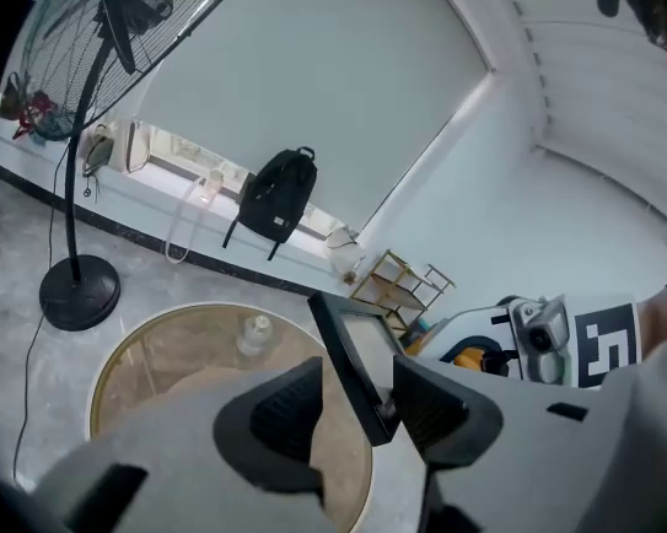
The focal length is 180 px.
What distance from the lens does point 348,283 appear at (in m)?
1.458

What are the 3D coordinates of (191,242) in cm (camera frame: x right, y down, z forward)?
(-83.8, -13.8, 96.1)

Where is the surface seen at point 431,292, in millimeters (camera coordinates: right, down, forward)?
(996, 273, 1716)

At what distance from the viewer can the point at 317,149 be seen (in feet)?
3.407

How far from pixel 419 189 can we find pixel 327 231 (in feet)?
2.658

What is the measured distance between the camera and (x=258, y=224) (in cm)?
100.4

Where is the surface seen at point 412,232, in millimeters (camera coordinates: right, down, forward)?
(636, -279, 1410)

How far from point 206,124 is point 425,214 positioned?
158.5cm

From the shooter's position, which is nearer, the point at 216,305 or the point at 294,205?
the point at 216,305

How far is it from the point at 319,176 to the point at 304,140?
246mm

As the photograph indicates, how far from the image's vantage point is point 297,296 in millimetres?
1447

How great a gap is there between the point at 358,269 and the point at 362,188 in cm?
62.7

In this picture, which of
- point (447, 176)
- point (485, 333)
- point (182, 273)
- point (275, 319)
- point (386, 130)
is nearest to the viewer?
point (485, 333)

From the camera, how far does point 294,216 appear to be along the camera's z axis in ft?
3.487

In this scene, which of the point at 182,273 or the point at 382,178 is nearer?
the point at 182,273

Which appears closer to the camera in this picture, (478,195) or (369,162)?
(369,162)

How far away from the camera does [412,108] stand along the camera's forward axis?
0.987 metres

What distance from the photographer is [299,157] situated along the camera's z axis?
0.947m

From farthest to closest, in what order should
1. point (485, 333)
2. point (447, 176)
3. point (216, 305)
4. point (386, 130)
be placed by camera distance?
point (447, 176), point (386, 130), point (216, 305), point (485, 333)

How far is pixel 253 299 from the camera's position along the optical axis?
1.159 metres

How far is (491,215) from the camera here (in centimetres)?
156.4

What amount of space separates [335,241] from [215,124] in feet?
3.438

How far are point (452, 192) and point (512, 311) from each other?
158.2 cm
